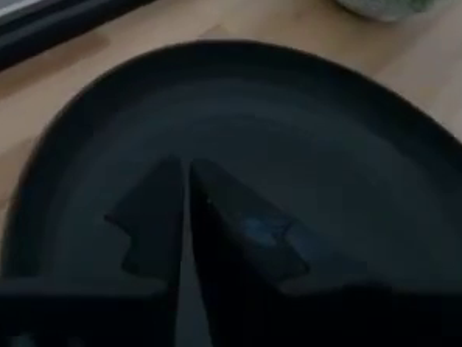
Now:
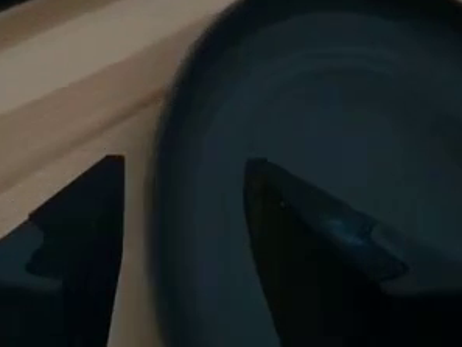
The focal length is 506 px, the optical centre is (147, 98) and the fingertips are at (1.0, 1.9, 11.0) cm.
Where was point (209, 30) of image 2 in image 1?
[64, 109]
